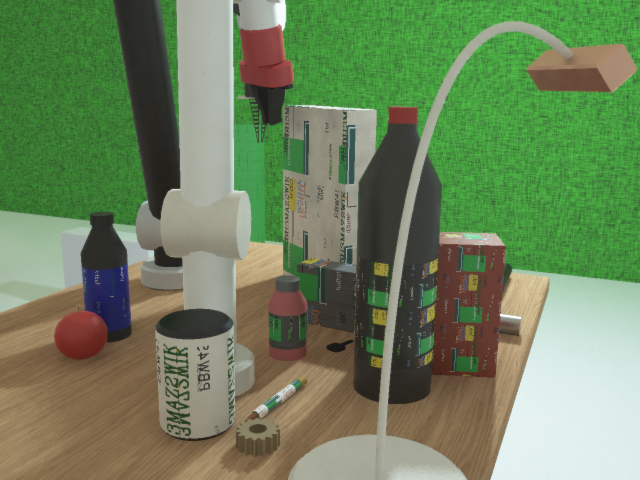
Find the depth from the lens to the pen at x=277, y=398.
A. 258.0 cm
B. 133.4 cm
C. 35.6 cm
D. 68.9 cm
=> D
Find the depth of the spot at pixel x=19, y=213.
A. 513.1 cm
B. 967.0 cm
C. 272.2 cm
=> A
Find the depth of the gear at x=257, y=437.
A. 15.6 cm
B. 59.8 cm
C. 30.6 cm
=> B
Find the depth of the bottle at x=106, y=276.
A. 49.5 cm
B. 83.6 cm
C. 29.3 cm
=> B
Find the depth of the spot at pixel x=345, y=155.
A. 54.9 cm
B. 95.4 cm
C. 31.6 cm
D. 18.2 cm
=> B
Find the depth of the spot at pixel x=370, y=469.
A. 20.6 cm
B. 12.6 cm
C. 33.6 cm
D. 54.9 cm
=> D
